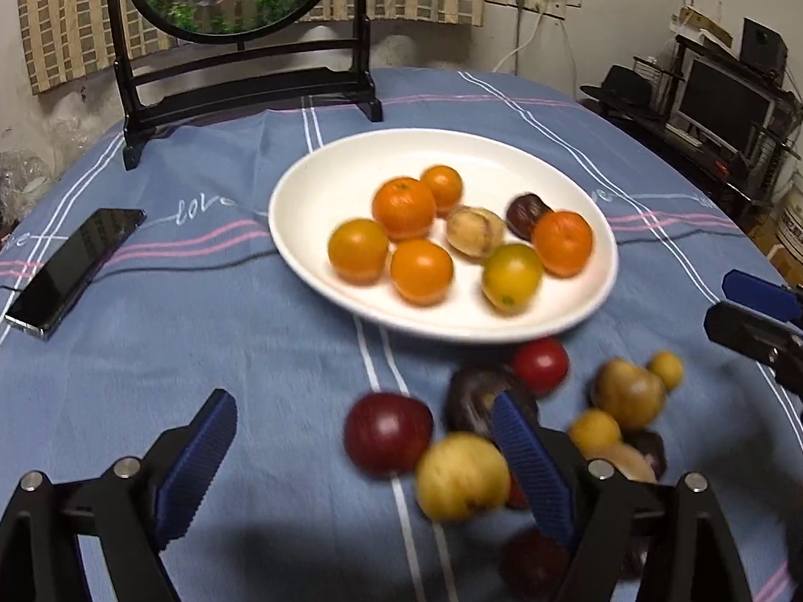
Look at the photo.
Which direction, right or left in the image, do you nudge the red apple to move it farther from the phone? Right
If both were the same real size, which would look bigger in the photo: the yellow fruit near <461, 477> or the phone? The yellow fruit
Does the yellow fruit near <461, 477> fail to be farther from the camera than the phone? Yes
Using the usual image convention with the origin at the top-left corner, which has a smaller row index: the phone or the yellow fruit near <461, 477>? The phone
Listing them right to left as the camera sees them, which should I name first, the yellow fruit near <461, 477> or the phone? The yellow fruit
If objects were handed over in order from the top of the image to the bottom, which of the red apple or the phone would be handed over first? The phone
